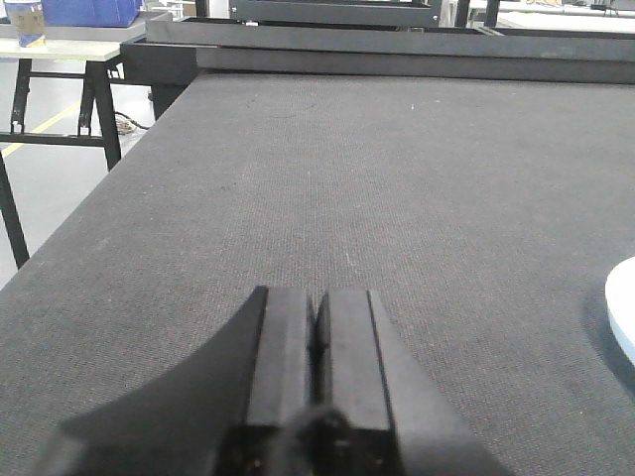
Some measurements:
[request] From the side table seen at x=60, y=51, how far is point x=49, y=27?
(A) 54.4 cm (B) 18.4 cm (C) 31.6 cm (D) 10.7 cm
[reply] B
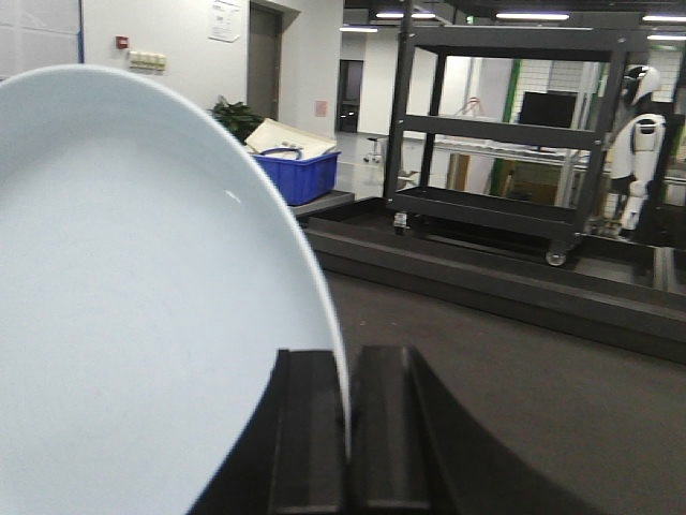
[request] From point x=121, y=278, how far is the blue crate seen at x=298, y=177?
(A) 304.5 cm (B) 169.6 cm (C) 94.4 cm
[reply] B
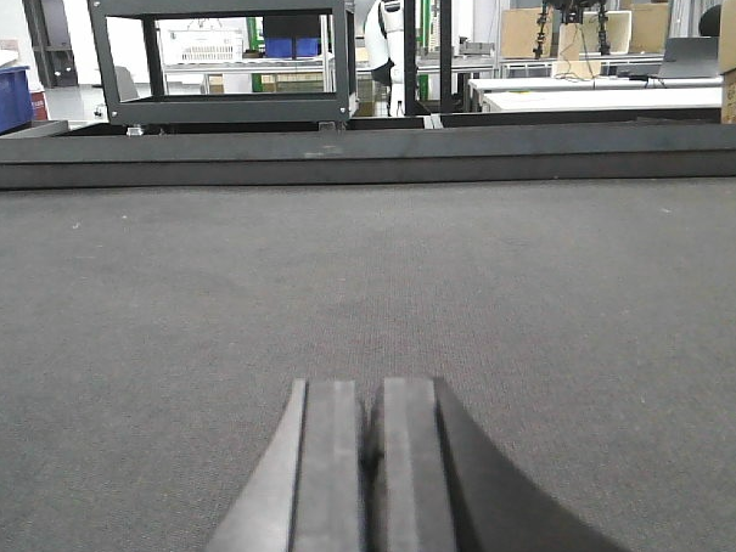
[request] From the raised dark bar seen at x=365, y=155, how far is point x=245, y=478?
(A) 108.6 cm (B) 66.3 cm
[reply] B
